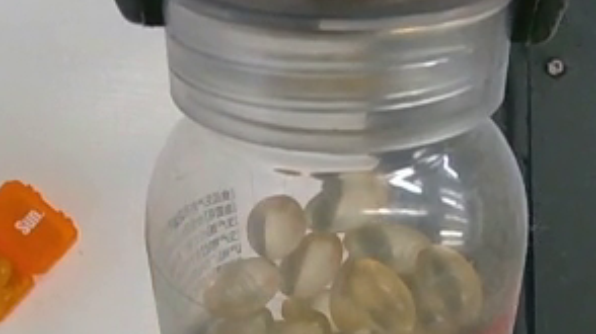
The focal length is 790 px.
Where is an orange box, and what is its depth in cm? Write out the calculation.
Position in the image: (15, 219)
Opposite edges: (2, 252), (47, 203)
Apparent span = sqrt((47 - 2)^2 + (252 - 203)^2) = 67 px
True span: about 2.9 cm
Distance = focal length * true span / apparent span = 790 * 2.9 / 67 = 34.2 cm
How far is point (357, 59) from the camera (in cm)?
8.1
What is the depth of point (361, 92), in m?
0.08
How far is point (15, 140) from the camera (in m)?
0.38
